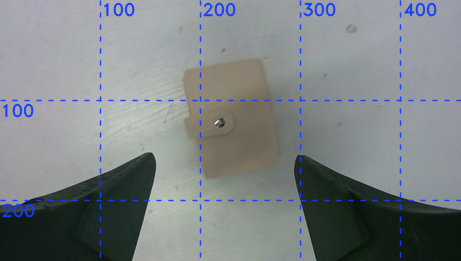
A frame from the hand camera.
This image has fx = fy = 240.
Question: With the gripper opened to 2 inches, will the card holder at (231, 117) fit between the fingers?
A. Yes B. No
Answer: B. No

